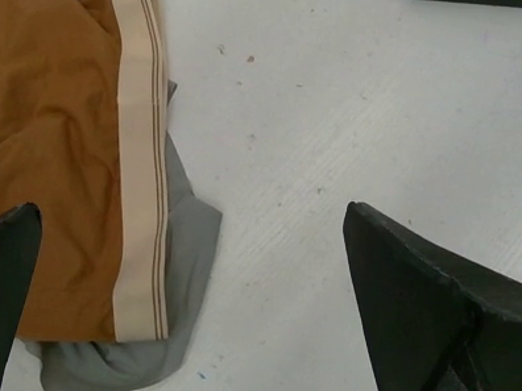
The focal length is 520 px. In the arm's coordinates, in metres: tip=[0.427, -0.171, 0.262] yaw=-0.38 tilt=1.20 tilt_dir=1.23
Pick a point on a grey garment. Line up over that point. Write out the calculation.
Grey garment: pixel (83, 369)
Spot straight below the gripper: (242, 274)
Offset right in the picture: about -0.111 m
Offset up in the picture: about -0.065 m
Picture right, in the arm's axes = (cos(yaw), sin(yaw)) = (cos(-0.38), sin(-0.38)) = (0.929, -0.371)
Picture up, in the arm's axes = (-sin(yaw), cos(yaw)) = (0.371, 0.929)
Move = offset right * picture right + offset up * picture up = -0.111 * (0.929, -0.371) + (-0.065) * (0.371, 0.929) = (-0.127, -0.019) m
Target = tip + move = (0.427, -0.171) + (-0.127, -0.019) = (0.300, -0.190) m
Length of the move = sqrt((-0.127)^2 + (-0.019)^2) = 0.128 m
Lined up to begin with (within 0.02 m)? 0.128 >= 0.02, so no
